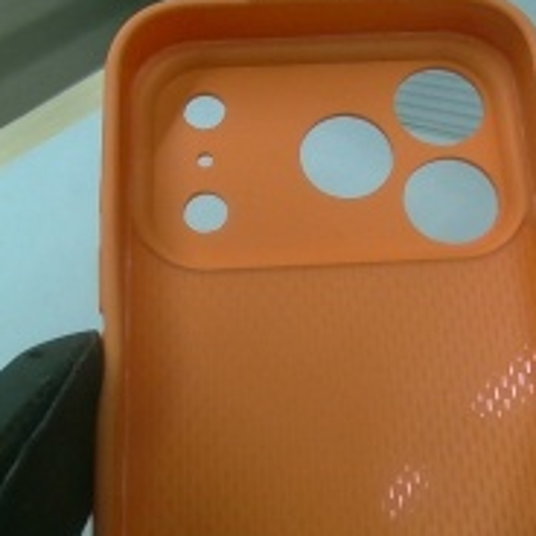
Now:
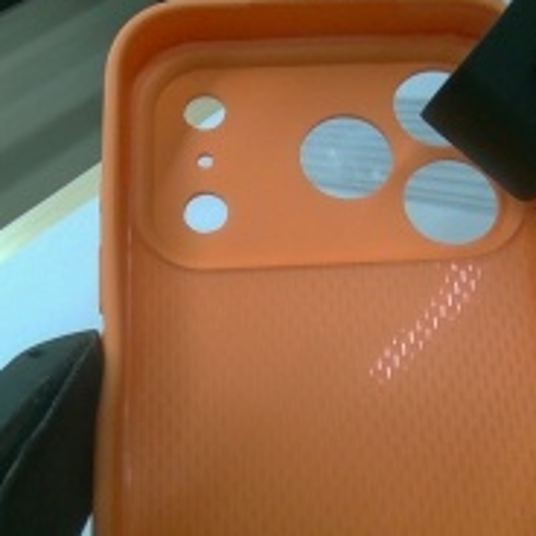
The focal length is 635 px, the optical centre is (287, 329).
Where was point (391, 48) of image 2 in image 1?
moved
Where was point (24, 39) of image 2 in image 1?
out of view
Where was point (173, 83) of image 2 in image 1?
moved
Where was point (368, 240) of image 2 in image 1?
moved
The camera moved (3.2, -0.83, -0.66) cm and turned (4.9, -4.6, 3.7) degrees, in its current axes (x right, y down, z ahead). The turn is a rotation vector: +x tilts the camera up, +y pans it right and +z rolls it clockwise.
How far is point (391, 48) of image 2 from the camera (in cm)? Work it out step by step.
Same point in image 1: it moved, so can't triangulate
Depth ≈ 10.5 cm
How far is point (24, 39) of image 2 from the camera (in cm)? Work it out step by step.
Same point in image 1: out of view, so can't triangulate
Depth ≈ 139.9 cm
